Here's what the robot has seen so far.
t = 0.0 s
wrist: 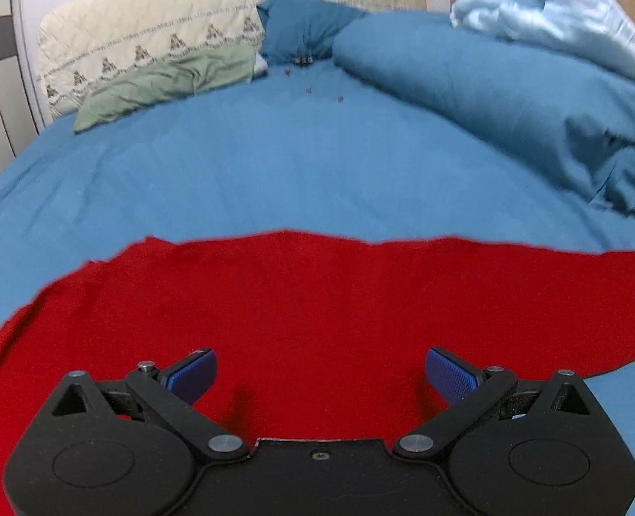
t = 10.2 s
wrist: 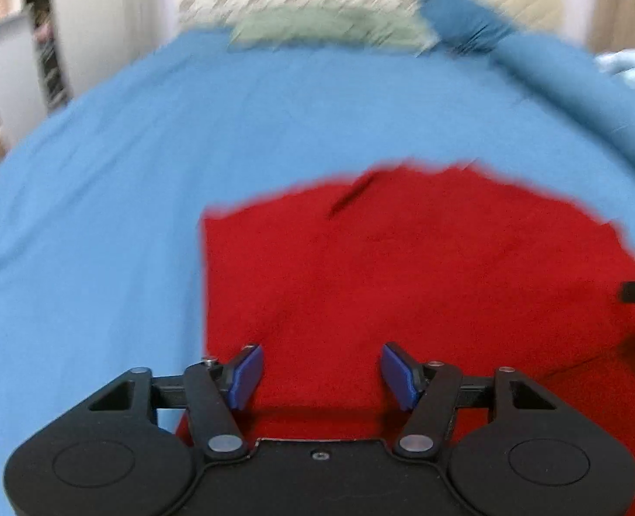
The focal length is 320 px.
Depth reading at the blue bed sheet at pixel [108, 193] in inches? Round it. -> Roughly 10 inches.
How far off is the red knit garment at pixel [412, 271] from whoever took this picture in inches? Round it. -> Roughly 8 inches.
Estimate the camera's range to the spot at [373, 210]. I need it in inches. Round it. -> Roughly 9 inches.
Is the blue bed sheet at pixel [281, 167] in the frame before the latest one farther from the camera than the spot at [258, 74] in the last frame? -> No.
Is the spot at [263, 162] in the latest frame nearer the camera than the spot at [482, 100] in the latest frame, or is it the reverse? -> The spot at [263, 162] in the latest frame.
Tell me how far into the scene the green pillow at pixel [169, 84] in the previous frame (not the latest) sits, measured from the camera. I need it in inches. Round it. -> Roughly 32 inches.
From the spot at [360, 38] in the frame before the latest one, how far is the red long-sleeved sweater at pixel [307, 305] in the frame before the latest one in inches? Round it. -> Roughly 31 inches.
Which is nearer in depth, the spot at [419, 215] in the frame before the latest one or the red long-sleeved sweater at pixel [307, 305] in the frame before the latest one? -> The red long-sleeved sweater at pixel [307, 305] in the frame before the latest one.
